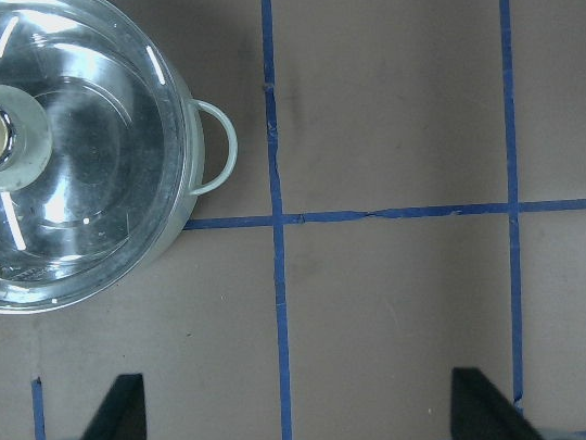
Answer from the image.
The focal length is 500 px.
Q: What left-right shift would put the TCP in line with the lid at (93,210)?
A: It's 153 mm to the left.
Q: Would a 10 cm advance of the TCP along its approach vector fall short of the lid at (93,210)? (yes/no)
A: yes
